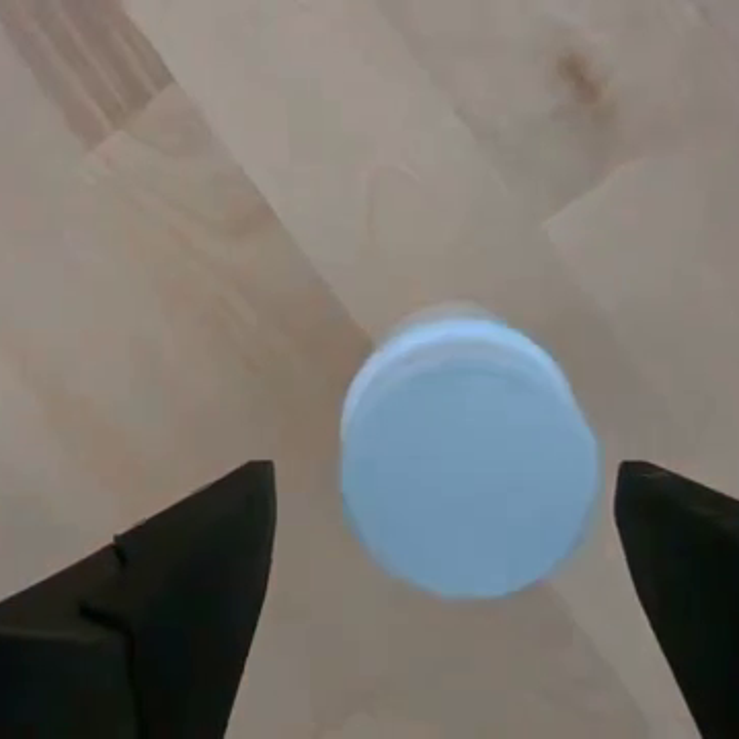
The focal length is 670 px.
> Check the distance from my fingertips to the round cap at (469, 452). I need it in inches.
About 0.8 inches
